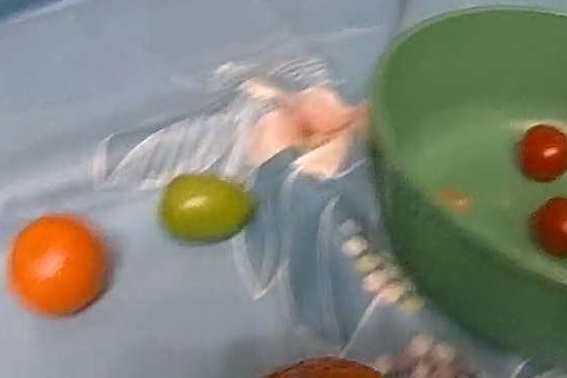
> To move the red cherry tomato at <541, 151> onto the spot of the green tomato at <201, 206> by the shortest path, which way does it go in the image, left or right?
left
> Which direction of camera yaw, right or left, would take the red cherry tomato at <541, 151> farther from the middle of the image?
left
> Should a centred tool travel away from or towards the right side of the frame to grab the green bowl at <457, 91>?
towards
